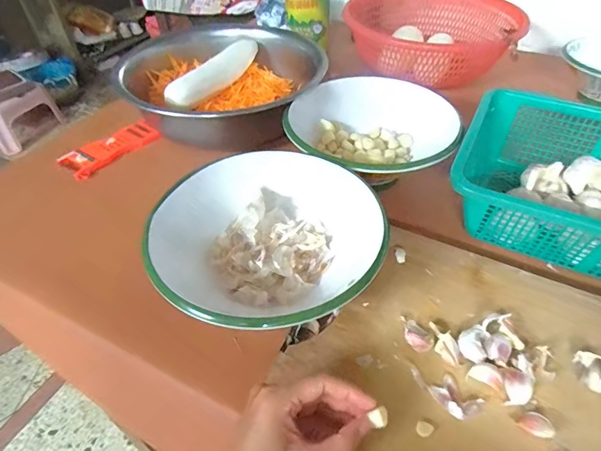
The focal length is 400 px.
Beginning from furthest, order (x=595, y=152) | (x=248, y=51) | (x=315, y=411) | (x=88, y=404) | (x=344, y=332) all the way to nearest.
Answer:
(x=88, y=404), (x=248, y=51), (x=595, y=152), (x=344, y=332), (x=315, y=411)

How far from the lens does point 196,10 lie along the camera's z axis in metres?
1.156

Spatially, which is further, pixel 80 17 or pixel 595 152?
pixel 80 17

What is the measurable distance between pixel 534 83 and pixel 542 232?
1.971 feet

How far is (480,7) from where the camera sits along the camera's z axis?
2.743 feet

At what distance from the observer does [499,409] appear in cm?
33.6

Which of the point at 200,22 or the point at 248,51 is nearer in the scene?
the point at 248,51

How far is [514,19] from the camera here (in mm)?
800

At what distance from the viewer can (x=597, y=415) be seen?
332 mm

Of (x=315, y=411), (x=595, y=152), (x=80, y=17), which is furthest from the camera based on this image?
(x=80, y=17)

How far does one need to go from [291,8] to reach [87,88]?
1.930m

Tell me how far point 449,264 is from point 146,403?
42.1 cm

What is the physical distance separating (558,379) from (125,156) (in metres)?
0.644

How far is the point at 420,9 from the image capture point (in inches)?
34.90

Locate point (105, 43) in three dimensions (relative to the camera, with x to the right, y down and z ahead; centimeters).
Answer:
(-107.4, -100.5, 218.8)

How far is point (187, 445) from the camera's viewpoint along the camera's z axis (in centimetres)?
53.2

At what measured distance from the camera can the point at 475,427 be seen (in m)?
0.327

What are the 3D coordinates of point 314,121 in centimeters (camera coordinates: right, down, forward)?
(2.1, -15.8, 59.9)

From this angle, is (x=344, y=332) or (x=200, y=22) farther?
(x=200, y=22)

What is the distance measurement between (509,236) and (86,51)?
2.374m

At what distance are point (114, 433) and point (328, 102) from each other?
1045 mm

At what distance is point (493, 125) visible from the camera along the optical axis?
565 mm

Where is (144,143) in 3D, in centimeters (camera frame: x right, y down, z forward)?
(-26.2, -13.7, 66.5)
